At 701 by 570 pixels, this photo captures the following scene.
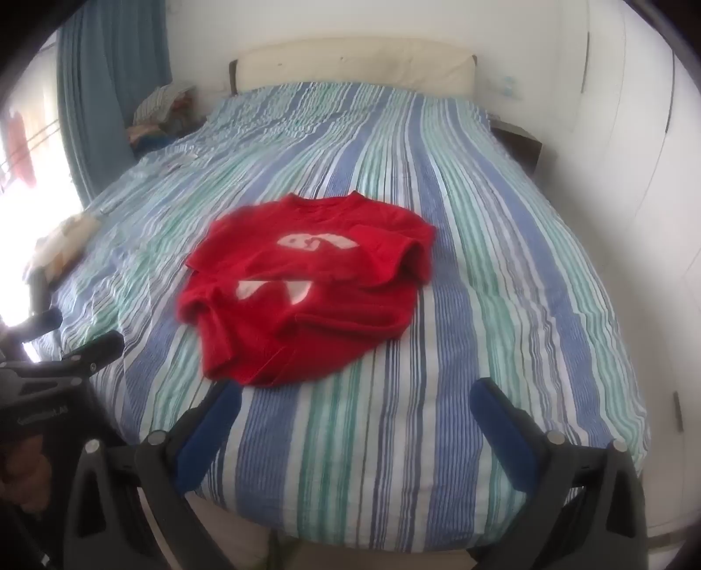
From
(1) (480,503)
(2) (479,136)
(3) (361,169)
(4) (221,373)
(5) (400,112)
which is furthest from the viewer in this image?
(5) (400,112)

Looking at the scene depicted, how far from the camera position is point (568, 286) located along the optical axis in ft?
1.136

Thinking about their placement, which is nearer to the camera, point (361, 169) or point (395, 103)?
point (361, 169)

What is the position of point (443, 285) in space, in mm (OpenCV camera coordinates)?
(123, -21, 361)

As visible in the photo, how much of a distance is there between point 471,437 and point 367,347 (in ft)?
0.495

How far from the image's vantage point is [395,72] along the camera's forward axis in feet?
3.766

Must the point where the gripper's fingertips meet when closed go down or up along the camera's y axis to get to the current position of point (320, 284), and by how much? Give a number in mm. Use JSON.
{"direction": "up", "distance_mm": 56}

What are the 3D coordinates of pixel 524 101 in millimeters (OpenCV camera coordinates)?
(1152, -1360, 1182)

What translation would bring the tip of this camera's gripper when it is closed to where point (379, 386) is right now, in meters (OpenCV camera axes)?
(0.024, 0.051, 0.141)

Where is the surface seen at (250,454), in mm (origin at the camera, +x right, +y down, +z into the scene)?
(-104, 152, 224)

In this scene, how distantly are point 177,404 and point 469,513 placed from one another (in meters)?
0.335

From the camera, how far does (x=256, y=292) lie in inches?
12.83

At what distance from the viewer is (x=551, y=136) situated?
122.3 cm

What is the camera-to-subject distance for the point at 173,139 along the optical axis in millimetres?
1532

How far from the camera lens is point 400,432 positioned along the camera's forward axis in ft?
0.800

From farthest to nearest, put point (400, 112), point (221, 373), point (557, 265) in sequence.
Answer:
1. point (400, 112)
2. point (557, 265)
3. point (221, 373)

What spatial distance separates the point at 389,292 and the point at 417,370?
110 millimetres

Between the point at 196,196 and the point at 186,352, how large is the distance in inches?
18.79

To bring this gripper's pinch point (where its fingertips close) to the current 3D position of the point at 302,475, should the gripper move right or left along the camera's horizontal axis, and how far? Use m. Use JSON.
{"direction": "left", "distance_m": 0.052}

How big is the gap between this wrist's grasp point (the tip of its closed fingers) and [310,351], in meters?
0.158

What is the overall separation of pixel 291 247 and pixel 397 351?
0.790ft

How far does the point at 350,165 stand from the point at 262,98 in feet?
3.951

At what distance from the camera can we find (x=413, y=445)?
235 millimetres

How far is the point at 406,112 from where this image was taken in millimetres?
1084

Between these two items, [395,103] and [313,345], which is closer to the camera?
[313,345]

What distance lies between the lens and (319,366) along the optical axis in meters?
0.274

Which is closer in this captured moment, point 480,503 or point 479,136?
point 480,503
